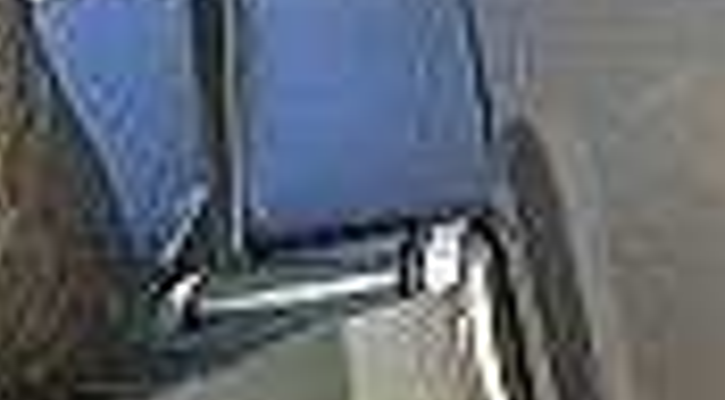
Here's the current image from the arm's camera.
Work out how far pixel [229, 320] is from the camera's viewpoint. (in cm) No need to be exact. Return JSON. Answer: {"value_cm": 38}
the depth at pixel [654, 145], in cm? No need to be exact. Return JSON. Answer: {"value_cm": 38}
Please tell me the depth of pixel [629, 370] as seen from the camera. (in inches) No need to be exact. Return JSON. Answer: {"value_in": 14}
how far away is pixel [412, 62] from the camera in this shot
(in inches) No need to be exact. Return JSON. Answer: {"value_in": 19}
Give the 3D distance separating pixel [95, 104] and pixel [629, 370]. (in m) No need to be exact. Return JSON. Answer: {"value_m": 0.40}
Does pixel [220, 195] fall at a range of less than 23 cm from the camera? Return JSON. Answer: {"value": false}
